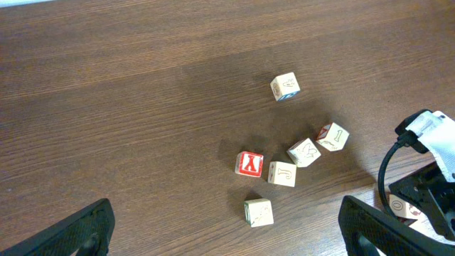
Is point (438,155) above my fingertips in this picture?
Yes
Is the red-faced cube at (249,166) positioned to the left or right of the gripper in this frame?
Right
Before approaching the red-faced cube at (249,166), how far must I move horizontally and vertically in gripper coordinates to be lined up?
Right: 0.028 m, down: 0.110 m
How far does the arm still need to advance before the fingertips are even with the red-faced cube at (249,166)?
Around 0.186 m
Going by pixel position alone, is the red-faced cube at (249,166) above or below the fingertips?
Above
